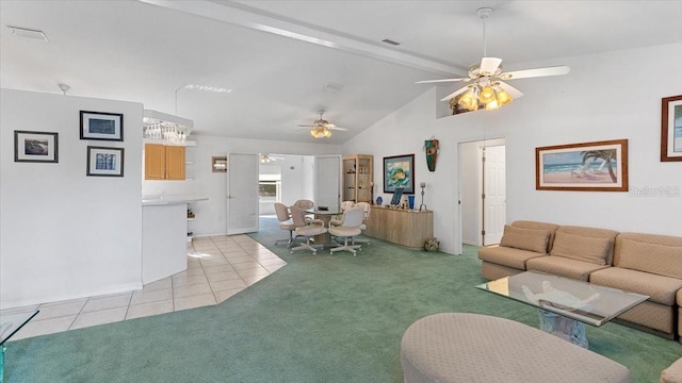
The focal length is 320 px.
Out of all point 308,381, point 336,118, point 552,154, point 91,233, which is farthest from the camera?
point 336,118

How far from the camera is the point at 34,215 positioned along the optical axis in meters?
3.41

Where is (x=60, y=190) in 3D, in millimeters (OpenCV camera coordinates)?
(-3122, -6, 3518)

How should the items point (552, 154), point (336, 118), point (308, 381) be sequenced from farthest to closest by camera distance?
point (336, 118) → point (552, 154) → point (308, 381)

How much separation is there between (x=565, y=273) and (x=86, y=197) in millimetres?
5337

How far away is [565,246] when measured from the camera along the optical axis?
3.80 metres

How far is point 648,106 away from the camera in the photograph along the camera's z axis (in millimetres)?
3496

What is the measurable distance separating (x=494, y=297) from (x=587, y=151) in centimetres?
222

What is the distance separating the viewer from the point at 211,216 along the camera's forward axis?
770 centimetres

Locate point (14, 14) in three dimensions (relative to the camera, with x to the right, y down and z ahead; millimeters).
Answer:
(-3083, -1675, 2986)

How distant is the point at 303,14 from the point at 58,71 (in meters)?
3.50

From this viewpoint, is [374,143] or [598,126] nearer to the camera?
[598,126]

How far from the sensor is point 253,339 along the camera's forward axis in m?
2.65

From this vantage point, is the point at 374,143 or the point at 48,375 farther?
the point at 374,143

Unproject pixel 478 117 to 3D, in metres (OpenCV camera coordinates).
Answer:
(2.32, -1.25, 5.33)

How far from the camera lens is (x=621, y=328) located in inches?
114

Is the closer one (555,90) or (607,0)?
(607,0)

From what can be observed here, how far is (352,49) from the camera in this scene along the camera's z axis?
13.4 ft

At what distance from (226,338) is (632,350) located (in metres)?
3.28

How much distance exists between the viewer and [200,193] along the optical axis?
7.54 metres

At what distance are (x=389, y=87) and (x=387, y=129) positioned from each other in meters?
1.58

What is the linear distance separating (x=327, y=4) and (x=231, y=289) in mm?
3363

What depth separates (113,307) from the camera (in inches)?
131
